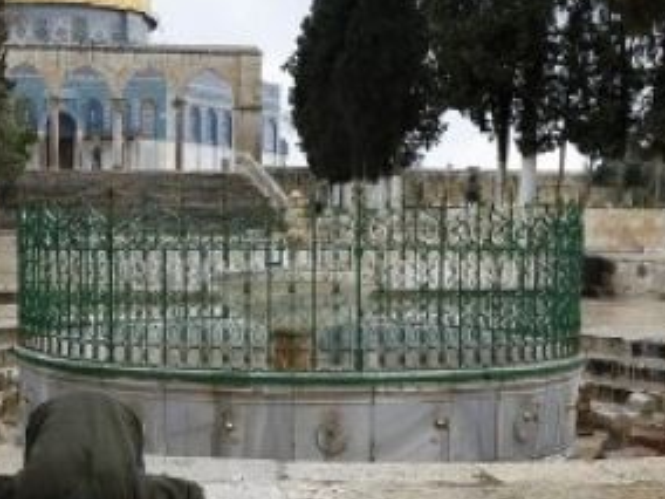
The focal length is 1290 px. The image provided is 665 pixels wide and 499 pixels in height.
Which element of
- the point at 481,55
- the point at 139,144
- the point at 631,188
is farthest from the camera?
the point at 139,144

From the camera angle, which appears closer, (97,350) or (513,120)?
(97,350)

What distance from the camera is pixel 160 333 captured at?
369 inches

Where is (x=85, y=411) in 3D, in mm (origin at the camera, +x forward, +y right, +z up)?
(4223, -816, -537)

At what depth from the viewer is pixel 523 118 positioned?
98.0ft

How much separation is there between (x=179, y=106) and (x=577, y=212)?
145 ft

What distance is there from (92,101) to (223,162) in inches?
275

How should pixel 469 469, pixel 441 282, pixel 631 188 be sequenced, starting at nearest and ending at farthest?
pixel 469 469
pixel 441 282
pixel 631 188

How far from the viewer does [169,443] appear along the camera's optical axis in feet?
28.0

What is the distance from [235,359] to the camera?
9.17m

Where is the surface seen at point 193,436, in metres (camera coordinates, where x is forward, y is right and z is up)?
(8.52, -0.92, -1.24)

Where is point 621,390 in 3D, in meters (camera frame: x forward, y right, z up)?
(12.43, 2.66, -1.30)

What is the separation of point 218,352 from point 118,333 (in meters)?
0.85

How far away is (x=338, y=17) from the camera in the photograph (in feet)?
119

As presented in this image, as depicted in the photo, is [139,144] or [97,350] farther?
[139,144]

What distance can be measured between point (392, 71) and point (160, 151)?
71.4ft

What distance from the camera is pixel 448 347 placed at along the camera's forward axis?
362 inches

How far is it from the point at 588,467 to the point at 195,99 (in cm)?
4896

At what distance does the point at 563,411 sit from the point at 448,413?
1.12m

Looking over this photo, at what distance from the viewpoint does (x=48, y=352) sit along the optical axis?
9.06 meters

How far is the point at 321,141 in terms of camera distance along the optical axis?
1460 inches

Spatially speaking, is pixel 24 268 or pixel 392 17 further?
pixel 392 17

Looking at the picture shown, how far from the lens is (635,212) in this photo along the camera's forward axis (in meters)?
29.4
